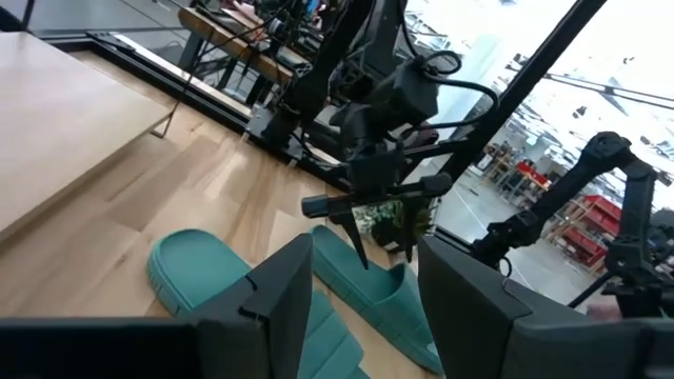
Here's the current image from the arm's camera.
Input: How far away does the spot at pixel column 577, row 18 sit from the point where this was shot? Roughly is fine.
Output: 609 mm
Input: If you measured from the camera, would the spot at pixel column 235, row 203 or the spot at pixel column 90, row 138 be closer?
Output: the spot at pixel column 90, row 138
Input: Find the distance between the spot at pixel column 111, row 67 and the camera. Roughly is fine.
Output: 617 mm
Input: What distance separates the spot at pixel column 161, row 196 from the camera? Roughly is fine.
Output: 417 mm
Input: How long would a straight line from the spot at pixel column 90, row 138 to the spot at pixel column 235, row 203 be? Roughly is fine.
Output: 192 mm
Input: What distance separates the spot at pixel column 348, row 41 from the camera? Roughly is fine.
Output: 619 mm
